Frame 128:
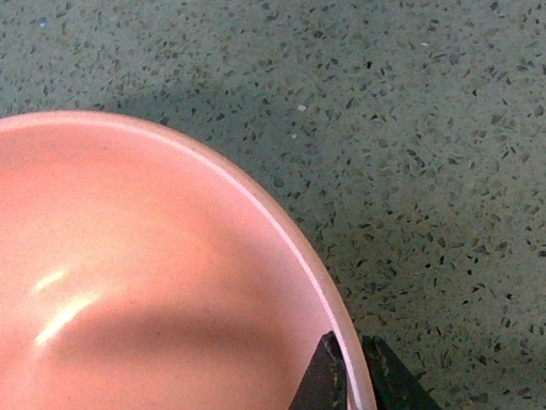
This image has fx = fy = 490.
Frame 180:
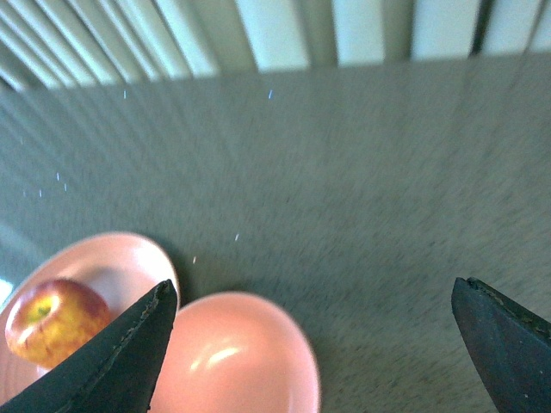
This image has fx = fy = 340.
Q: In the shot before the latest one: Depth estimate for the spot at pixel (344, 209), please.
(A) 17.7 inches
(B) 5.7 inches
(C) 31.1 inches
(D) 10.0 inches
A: B
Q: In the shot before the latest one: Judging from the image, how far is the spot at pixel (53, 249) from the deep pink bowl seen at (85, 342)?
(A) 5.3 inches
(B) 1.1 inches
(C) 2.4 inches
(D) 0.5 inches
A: B
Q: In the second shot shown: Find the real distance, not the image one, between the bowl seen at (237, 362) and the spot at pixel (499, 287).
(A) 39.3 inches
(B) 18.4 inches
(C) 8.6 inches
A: C
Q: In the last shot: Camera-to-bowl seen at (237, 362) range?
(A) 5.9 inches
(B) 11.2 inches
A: B
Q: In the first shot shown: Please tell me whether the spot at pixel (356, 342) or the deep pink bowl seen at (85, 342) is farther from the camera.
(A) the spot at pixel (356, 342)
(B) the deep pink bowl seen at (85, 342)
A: B
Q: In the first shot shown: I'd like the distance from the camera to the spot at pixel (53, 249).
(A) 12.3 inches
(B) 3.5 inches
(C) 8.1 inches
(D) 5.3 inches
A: D
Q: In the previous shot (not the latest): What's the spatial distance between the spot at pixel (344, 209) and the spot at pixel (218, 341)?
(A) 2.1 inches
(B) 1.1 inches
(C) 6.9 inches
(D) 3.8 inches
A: A
